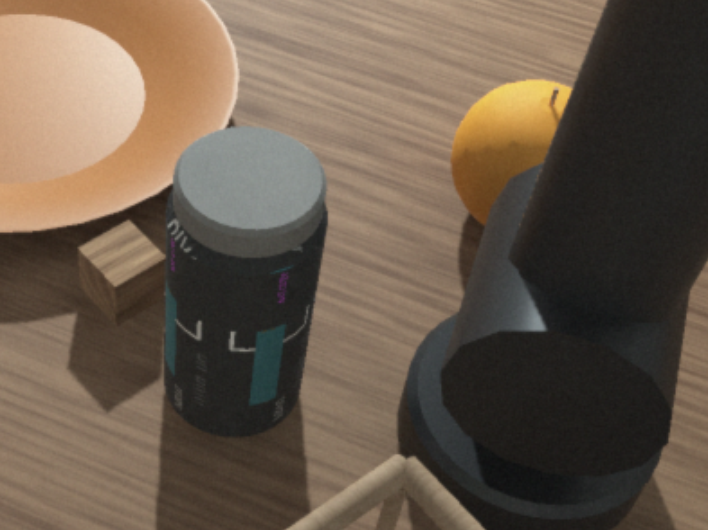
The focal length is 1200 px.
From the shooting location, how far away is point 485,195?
1.908ft

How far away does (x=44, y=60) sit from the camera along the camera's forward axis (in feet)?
2.161

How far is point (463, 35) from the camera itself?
0.725 metres

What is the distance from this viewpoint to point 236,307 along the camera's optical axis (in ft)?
1.466

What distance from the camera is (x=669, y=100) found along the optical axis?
35.0 cm

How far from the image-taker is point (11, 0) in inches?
26.93

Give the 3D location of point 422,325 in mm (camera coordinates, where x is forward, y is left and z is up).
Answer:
(576, -32, -29)

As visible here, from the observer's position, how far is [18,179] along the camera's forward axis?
0.599m

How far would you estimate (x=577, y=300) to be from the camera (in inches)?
16.51
